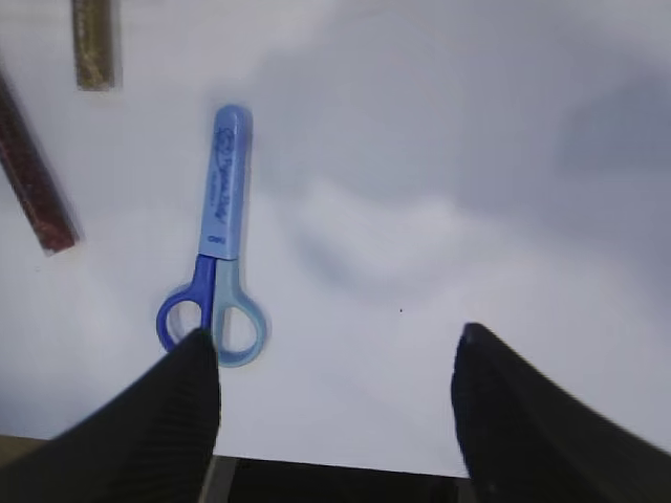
The camera depth at the blue scissors at pixel (220,209) is 23 centimeters.
The camera depth at the spot at pixel (91,248) is 26 centimeters.
How much farther the spot at pixel (199,47) is than the spot at pixel (559,430) from the camera: 15 centimeters.
The camera sees the spot at pixel (617,361) at a depth of 22 centimeters.
Along the camera's viewing axis, the spot at pixel (379,413) is 24 centimeters out.
The range from the camera to the spot at pixel (174,116) is 24 centimeters.
